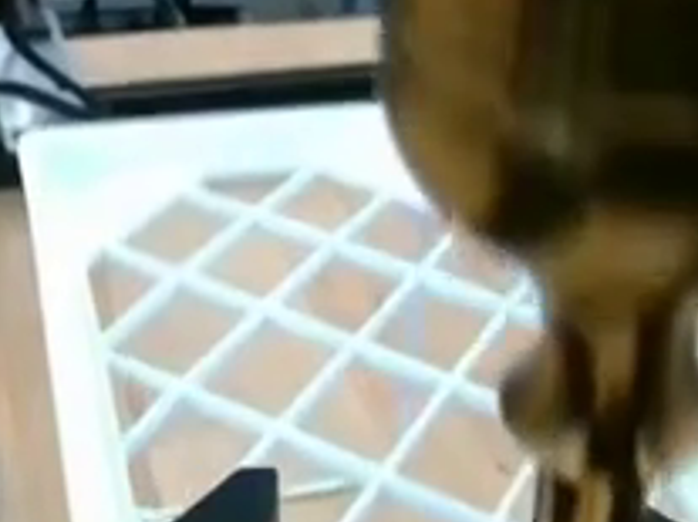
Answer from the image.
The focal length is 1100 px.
In terms of distance from the camera, does the point at x=136, y=45 exceed the point at x=257, y=324? (Y/N)
Y

depth check: the point at x=227, y=92 vs the point at x=214, y=338, which is farther
I'd go with the point at x=227, y=92.

Between the point at x=615, y=55 and the point at x=254, y=415, which is at greater depth?
The point at x=254, y=415.

Please determine how far apart the point at x=214, y=338 and the point at x=615, y=55 are. (in centimetres)
Estimated: 20.3 cm.

